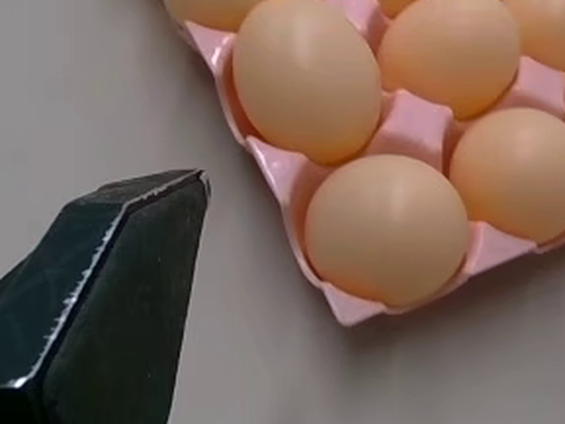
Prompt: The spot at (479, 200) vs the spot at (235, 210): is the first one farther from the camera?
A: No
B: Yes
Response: A

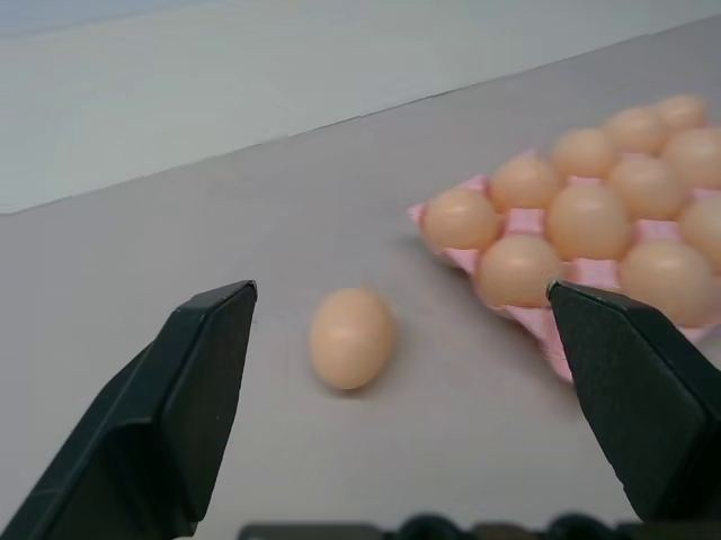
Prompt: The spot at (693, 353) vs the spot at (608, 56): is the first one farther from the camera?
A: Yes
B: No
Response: B

